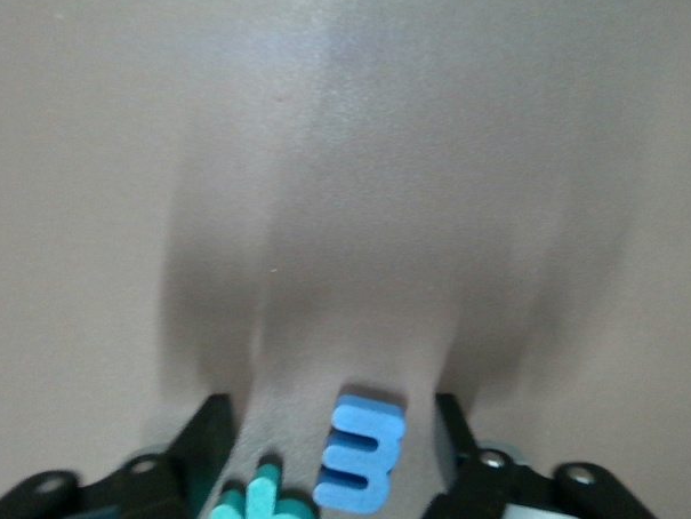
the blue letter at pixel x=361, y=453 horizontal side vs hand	Right
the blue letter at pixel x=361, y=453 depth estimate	145 mm
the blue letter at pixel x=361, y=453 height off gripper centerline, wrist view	Down by 6 mm
